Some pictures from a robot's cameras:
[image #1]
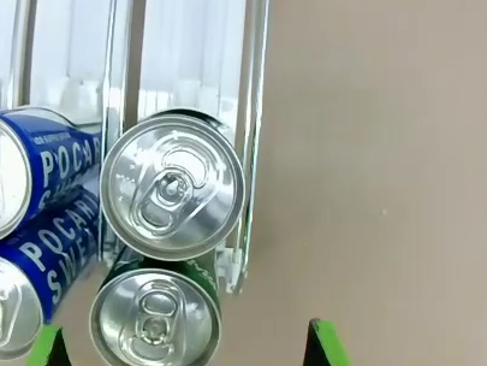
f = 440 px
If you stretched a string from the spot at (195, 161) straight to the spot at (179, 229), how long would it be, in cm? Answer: About 2.4 cm.
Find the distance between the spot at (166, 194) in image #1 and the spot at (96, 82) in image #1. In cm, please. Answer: About 15.5 cm.
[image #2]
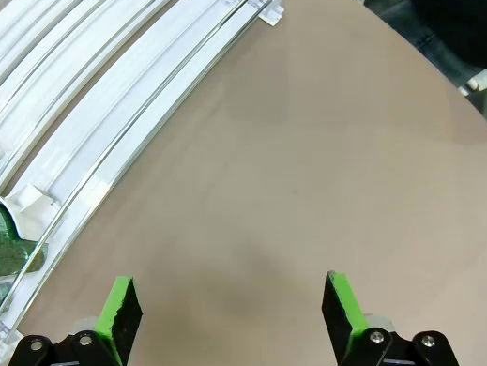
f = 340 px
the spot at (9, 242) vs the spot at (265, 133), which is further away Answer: The spot at (265, 133).
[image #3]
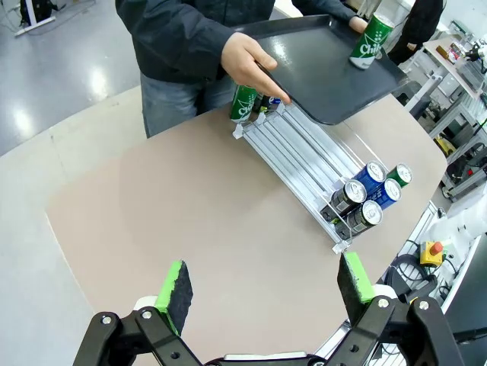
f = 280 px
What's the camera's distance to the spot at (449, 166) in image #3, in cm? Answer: About 205.1 cm.
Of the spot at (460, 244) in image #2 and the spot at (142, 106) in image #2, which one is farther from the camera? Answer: The spot at (460, 244) in image #2.
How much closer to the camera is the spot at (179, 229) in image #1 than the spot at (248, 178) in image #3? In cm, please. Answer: 47.4 cm.
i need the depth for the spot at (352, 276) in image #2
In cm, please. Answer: About 26.7 cm.
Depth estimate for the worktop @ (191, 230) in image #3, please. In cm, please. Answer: About 54.4 cm.
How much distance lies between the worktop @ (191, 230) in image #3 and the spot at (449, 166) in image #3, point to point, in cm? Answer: About 253.0 cm.
